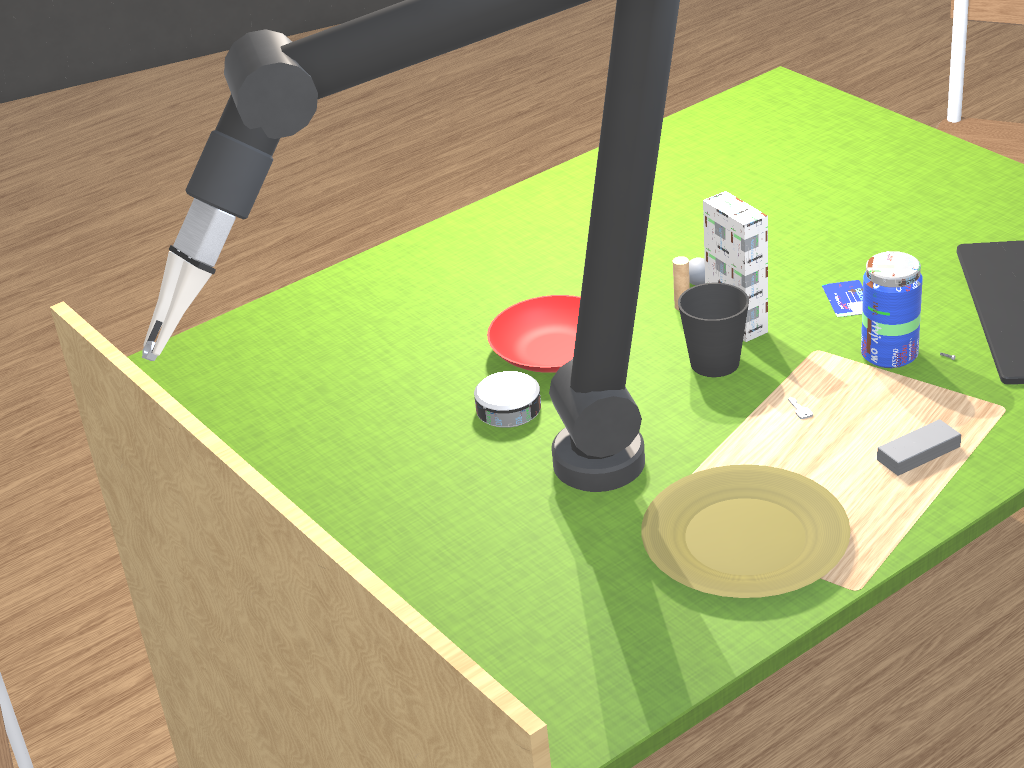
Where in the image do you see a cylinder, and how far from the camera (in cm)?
(680,277), 240.9 cm

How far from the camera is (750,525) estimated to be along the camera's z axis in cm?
204.2

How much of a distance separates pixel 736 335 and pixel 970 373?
12.02 inches

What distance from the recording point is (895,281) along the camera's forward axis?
2204 mm

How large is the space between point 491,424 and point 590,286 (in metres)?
0.32

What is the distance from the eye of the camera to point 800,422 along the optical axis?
2.20m

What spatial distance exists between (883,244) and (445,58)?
2865 millimetres

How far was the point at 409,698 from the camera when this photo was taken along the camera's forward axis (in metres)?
1.87

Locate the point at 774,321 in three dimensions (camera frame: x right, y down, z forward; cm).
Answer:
(35.9, -8.6, 239.8)

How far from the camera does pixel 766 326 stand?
2369mm

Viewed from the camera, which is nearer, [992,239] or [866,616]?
[992,239]

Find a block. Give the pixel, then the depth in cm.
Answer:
[918,447], 210.8 cm

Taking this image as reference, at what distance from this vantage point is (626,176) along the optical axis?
191.9cm

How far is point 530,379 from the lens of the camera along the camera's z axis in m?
2.27

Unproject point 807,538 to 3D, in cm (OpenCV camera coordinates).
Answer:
(34.0, 17.8, 201.3)

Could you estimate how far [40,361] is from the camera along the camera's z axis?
401.9cm

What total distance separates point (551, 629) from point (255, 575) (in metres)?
0.41

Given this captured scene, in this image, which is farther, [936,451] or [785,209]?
[785,209]

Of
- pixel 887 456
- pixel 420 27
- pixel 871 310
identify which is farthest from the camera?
pixel 871 310
